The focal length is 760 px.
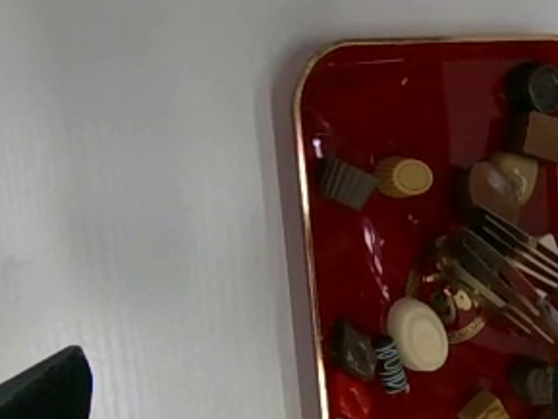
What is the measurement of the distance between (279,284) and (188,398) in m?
0.064

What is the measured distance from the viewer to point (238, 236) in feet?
1.090

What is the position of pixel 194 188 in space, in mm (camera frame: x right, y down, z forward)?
(-35, -8, 324)

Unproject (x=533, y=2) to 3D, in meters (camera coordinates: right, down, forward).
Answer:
(0.130, -0.105, 0.387)

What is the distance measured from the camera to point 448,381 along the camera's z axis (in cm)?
37.4

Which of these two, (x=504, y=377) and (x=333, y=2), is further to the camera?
(x=504, y=377)

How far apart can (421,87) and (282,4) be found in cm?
7.6

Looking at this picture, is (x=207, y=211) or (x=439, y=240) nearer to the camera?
(x=207, y=211)

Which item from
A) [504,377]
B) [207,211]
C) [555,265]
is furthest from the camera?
[504,377]

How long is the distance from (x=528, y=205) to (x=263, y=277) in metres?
0.147

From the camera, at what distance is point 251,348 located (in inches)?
13.23

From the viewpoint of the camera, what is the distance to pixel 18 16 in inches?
11.71

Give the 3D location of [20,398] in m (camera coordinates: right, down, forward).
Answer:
(-0.040, 0.030, 0.119)

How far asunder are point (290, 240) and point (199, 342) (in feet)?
0.198

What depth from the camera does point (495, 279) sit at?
35.9 centimetres

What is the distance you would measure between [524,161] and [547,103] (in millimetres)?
31

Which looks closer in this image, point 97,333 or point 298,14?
point 97,333

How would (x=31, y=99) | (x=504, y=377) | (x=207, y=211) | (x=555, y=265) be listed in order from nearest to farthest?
(x=31, y=99) < (x=207, y=211) < (x=555, y=265) < (x=504, y=377)

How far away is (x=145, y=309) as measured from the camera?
1.044 feet

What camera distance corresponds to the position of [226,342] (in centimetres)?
33.2

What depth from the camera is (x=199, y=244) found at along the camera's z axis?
0.326m

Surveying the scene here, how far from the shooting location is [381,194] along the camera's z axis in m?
0.355

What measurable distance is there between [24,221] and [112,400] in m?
0.081
